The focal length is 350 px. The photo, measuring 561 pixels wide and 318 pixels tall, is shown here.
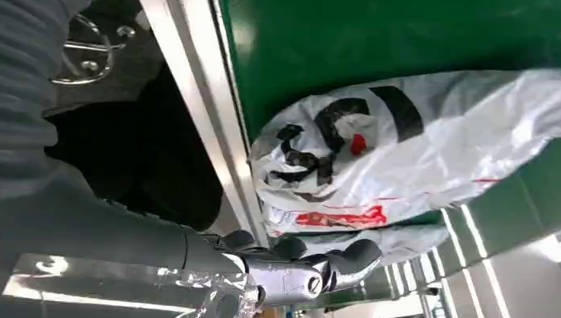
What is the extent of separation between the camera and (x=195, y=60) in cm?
24.7

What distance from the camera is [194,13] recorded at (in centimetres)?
21.3

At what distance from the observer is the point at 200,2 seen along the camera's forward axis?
0.206m

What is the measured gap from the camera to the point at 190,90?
0.273 meters

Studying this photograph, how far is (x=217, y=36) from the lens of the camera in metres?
0.230
